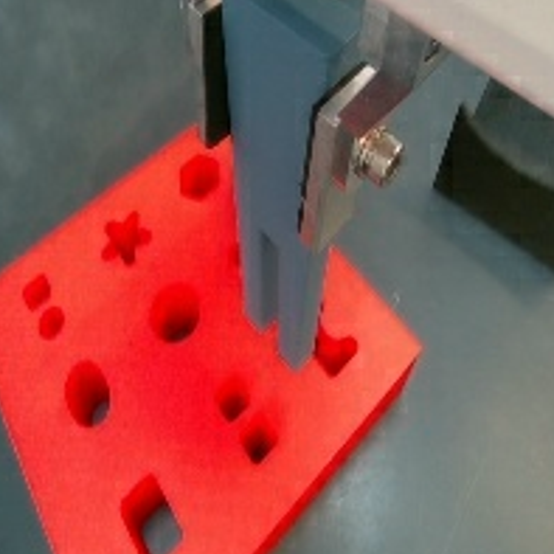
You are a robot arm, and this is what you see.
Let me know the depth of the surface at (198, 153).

roughly 36.5 centimetres

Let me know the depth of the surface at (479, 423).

roughly 32.7 centimetres

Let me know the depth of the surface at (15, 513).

roughly 29.2 centimetres

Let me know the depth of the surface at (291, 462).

roughly 26.3 centimetres

